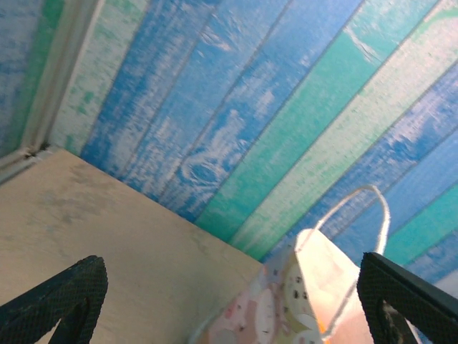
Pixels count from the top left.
Input: From the end effector's own viewpoint, up or down to point at the bag at (x=318, y=287)?
1) down 2) up
Output: 1) down
Input: Quick one: is the bag at (x=318, y=287) leftward of the tool tip?
1) No 2) Yes
Output: 1) No
Input: Give the along-axis distance from the fingertip plane to the bag at (x=318, y=287).
1) 0.08 m 2) 0.16 m
Output: 2) 0.16 m
